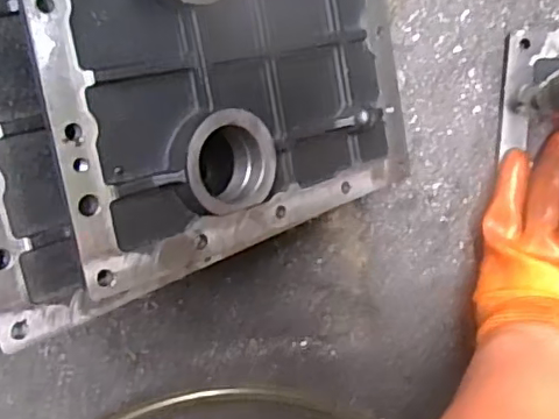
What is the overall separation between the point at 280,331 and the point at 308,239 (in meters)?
0.076

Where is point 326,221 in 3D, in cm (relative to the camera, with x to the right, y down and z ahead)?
(3.5, 0.8, 49.3)

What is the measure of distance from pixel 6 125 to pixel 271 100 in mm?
147

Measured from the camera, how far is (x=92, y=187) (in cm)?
31.9

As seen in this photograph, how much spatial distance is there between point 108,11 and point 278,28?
110mm

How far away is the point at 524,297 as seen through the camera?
42.1 cm

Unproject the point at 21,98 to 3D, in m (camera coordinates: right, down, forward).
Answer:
(-0.123, -0.053, 0.311)

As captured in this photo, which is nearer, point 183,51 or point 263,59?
point 183,51

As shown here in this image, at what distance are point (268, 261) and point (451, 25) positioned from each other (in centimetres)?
21.9

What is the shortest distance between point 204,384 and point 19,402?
0.147 metres

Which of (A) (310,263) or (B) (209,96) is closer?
(B) (209,96)

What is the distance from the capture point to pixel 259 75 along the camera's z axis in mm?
380

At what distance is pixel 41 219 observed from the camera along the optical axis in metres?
0.332

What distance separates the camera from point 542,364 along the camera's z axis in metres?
0.362

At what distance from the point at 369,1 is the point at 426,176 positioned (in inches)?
5.28

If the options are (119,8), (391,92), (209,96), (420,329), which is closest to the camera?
(119,8)

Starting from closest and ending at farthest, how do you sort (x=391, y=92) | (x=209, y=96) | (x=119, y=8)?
(x=119, y=8) → (x=209, y=96) → (x=391, y=92)

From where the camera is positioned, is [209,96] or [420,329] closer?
[209,96]

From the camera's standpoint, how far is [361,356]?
0.514m

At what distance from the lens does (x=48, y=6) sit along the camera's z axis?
302mm

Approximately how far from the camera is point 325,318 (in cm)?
51.1

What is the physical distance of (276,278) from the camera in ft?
1.653

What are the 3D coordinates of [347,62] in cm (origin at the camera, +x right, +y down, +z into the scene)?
(4.5, -9.7, 42.2)
